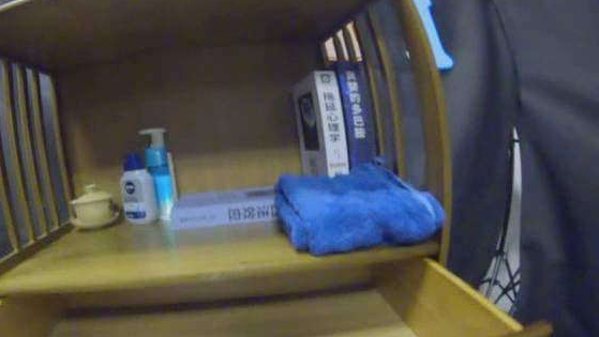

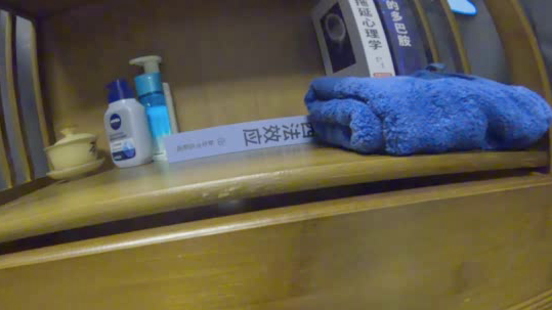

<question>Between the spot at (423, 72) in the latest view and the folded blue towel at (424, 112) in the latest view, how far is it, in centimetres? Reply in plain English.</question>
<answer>approx 18.6 centimetres</answer>
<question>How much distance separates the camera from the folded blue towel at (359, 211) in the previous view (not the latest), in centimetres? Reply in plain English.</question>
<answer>The camera is 35.0 centimetres from the folded blue towel at (359, 211) in the previous view (not the latest).</answer>
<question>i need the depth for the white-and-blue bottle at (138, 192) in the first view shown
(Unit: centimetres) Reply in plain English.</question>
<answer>Close to 53.9 centimetres.</answer>
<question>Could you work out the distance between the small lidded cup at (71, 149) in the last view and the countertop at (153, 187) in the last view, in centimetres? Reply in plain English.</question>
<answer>approx 29.1 centimetres</answer>
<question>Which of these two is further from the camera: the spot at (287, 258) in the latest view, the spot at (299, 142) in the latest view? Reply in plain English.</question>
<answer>The farther one is the spot at (299, 142) in the latest view.</answer>
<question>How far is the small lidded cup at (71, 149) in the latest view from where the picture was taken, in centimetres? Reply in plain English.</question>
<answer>It's roughly 40.2 centimetres from the lens.</answer>
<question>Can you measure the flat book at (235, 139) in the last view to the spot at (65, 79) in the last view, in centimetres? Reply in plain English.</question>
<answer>I'd say 35.6 centimetres.</answer>
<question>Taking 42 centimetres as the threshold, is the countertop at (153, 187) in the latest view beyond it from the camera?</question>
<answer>no</answer>
